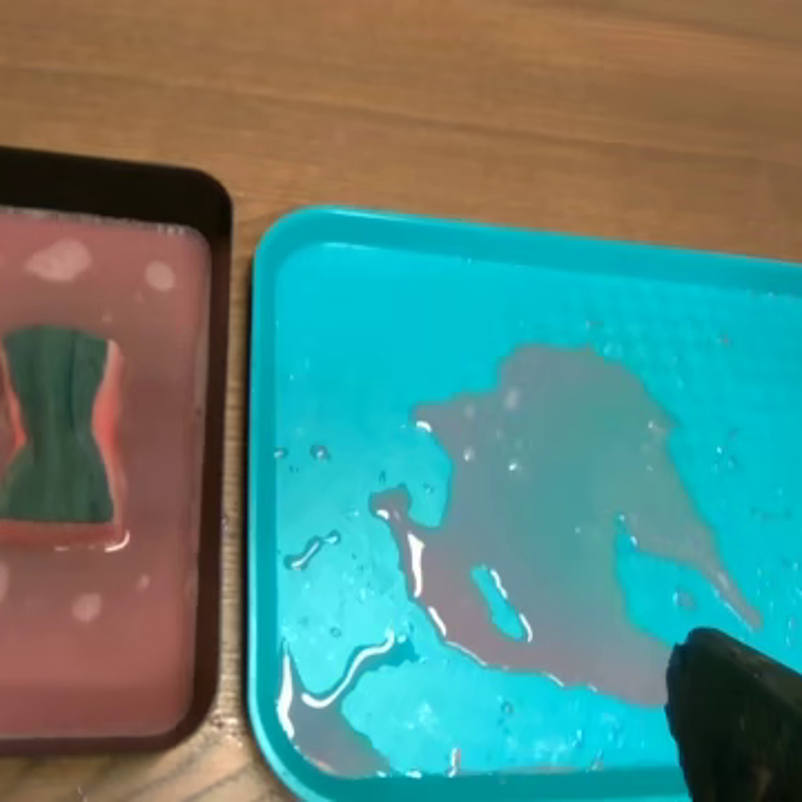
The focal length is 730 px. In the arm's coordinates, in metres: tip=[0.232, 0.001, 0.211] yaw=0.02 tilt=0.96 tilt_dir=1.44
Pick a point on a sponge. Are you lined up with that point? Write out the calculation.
Sponge: at (63, 435)
Where the gripper would land if it went straight down: (199, 741)
Offset right in the image ≈ -0.068 m
Offset up in the image ≈ 0.113 m
Image right, in the arm's axes = (cos(yaw), sin(yaw)) = (cos(0.02), sin(0.02)) = (1.000, 0.020)
Image up, in the arm's axes = (-sin(yaw), cos(yaw)) = (-0.020, 1.000)
Move = offset right * image right + offset up * image up = -0.068 * (1.000, 0.020) + 0.113 * (-0.020, 1.000) = (-0.070, 0.112) m
Target = tip + move = (0.232, 0.001) + (-0.070, 0.112) = (0.162, 0.113) m
Distance to move = sqrt((-0.070)^2 + 0.112^2) = 0.132 m
Lined up (within 0.02 m)? 0.132 >= 0.02, so no
